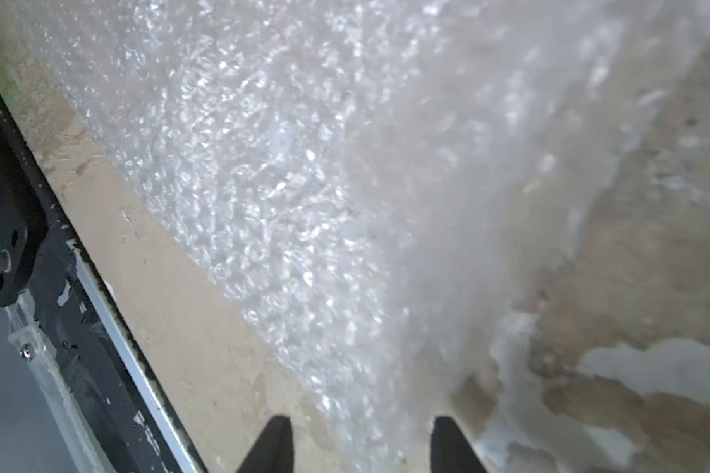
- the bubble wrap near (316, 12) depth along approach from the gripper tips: 0.08 metres
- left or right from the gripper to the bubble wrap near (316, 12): left
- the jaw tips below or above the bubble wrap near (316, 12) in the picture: below
